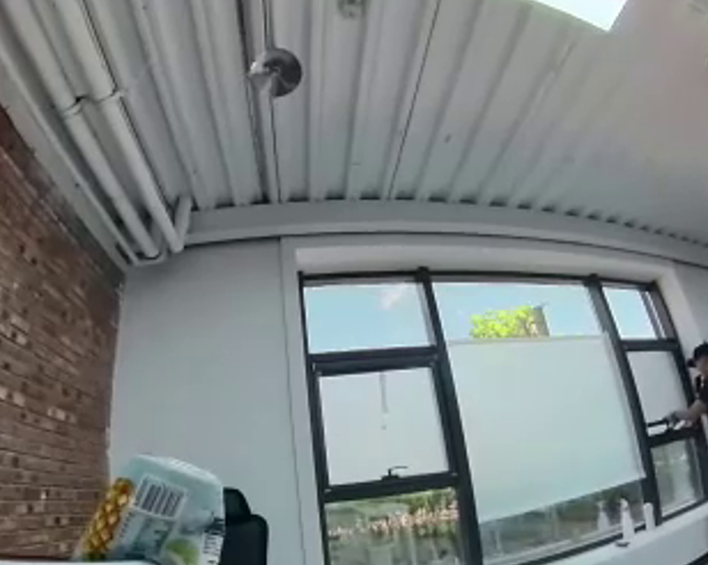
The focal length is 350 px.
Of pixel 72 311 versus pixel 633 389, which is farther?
pixel 633 389

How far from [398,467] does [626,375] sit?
211.1cm

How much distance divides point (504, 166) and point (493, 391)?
1501mm

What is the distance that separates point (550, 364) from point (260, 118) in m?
2.508

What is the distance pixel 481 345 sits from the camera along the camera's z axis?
2437 millimetres

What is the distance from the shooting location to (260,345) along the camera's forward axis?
1.908 meters

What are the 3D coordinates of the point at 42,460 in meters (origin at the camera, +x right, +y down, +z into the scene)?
(-1.254, 0.606, 0.958)

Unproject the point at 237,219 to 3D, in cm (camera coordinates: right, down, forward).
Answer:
(-72.8, -42.5, 224.4)

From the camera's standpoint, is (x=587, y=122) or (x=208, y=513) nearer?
(x=208, y=513)

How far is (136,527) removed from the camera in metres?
0.124

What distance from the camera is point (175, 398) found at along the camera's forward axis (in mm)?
1677

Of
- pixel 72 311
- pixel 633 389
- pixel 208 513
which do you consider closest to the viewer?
pixel 208 513

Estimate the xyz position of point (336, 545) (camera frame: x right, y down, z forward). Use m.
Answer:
(-0.086, 1.465, 1.581)

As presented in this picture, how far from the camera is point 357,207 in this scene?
238.6 cm

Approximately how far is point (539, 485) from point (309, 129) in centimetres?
259.7

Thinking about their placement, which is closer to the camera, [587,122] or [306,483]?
[306,483]

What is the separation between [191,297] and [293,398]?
0.901m

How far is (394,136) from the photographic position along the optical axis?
204.6 cm

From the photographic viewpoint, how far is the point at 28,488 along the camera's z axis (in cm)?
83.4

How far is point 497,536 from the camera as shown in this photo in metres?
1.708

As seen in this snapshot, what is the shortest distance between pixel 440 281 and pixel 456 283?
13.8cm

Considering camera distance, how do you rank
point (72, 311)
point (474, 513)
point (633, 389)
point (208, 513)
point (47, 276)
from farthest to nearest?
point (633, 389) → point (474, 513) → point (72, 311) → point (47, 276) → point (208, 513)

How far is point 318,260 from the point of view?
241.1 cm
